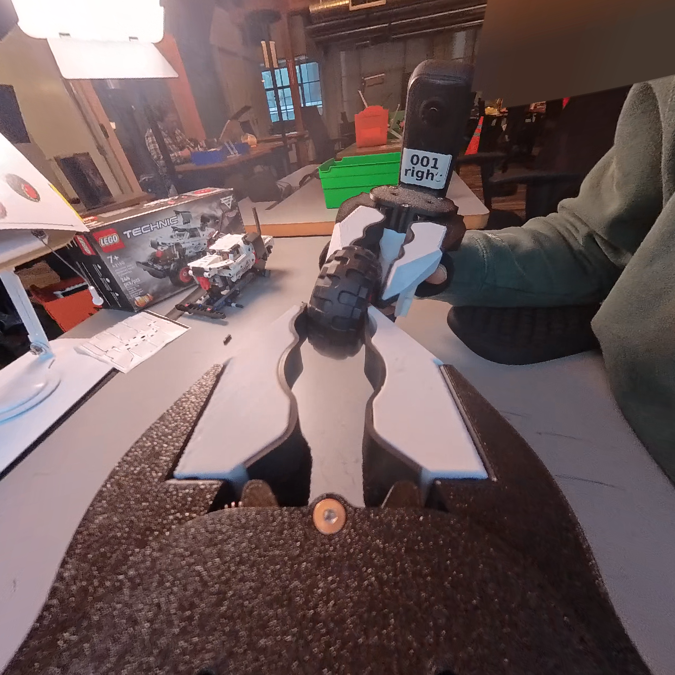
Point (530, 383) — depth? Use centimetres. Approximately 28.6 centimeters.
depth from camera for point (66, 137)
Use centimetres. Approximately 334.1 centimeters.
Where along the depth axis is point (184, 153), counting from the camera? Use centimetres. Approximately 273.6 centimeters.
